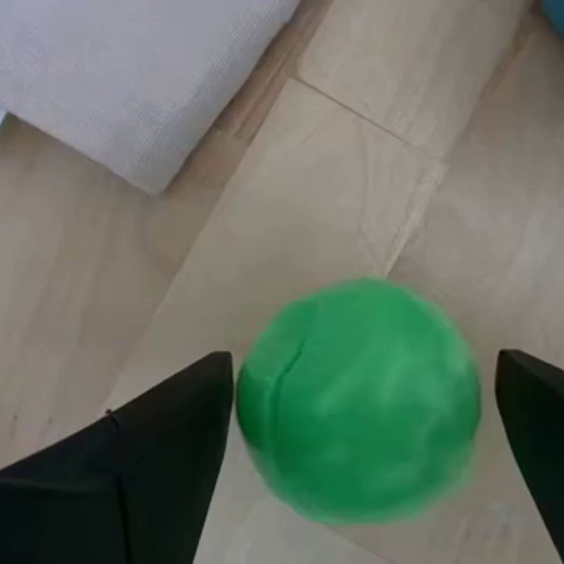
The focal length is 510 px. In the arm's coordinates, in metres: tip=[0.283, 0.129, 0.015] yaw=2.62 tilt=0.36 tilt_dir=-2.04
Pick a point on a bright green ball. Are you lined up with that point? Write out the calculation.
Bright green ball: pixel (357, 400)
Spot straight below the gripper: (362, 369)
Offset right in the picture ~ -0.004 m
Offset up in the picture ~ 0.000 m
Picture right, in the arm's axes = (cos(yaw), sin(yaw)) = (cos(2.62), sin(2.62)) = (-0.867, 0.498)
Picture up, in the arm's axes = (-sin(yaw), cos(yaw)) = (-0.498, -0.867)
Move = offset right * picture right + offset up * picture up = -0.004 * (-0.867, 0.498) + 0.000 * (-0.498, -0.867) = (0.003, -0.002) m
Target = tip + move = (0.283, 0.129) + (0.003, -0.002) = (0.286, 0.127) m
Length of the move = sqrt(0.003**2 + (-0.002)**2) = 0.004 m
Lined up (within 0.02 m)? 0.004 < 0.02, so yes
